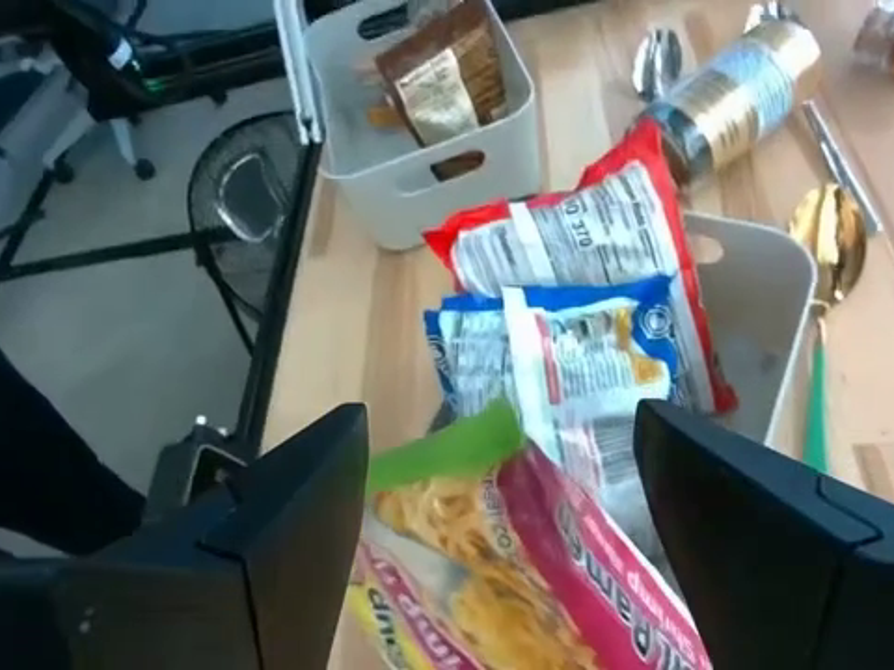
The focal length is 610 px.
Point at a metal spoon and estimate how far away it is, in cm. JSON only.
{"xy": [660, 53], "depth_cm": 43.3}
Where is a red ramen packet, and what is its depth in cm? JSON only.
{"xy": [598, 233], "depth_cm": 25.5}
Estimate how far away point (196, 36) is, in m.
0.64
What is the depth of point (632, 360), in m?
0.24
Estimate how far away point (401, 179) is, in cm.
36.3
